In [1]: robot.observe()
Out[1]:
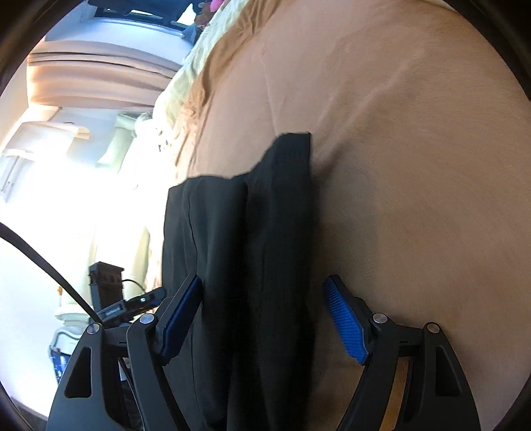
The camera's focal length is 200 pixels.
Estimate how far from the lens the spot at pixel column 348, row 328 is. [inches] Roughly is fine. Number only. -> 3
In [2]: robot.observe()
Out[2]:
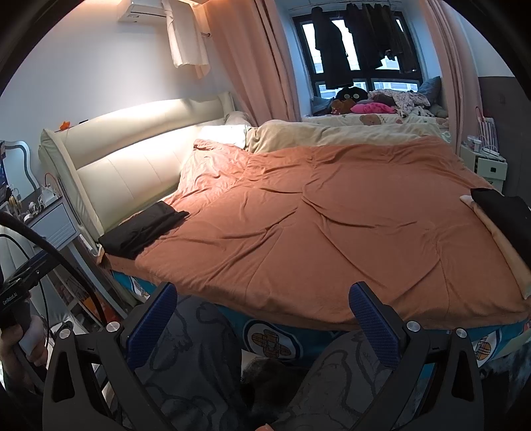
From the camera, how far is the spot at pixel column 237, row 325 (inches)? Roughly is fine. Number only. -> 18
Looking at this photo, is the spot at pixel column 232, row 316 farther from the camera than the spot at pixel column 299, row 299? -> yes
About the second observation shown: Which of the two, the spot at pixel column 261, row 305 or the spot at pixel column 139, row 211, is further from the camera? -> spot at pixel column 139, row 211
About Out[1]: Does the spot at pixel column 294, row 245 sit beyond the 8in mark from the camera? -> no
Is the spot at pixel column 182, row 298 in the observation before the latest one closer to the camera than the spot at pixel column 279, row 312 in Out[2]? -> yes
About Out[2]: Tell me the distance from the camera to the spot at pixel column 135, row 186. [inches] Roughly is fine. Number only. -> 41
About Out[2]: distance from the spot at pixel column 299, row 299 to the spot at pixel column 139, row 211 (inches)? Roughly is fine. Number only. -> 44
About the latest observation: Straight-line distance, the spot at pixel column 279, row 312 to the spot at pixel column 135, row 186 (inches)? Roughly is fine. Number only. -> 44
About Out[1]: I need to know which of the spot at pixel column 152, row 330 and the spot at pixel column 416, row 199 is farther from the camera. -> spot at pixel column 416, row 199
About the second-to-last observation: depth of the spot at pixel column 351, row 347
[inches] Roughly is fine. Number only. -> 3
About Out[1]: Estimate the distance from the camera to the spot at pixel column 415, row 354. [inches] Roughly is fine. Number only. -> 2
